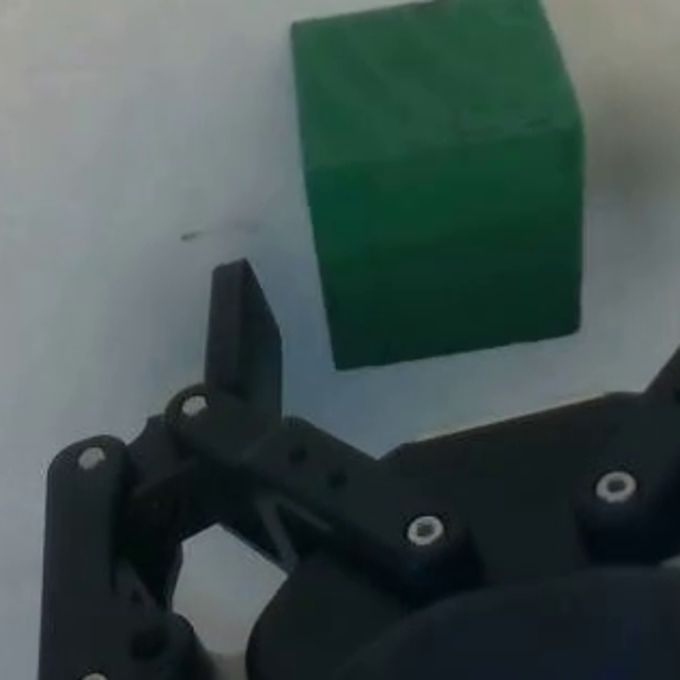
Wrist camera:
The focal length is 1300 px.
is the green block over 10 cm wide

no

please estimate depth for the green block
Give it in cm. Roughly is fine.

22 cm

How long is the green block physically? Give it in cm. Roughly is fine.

7 cm

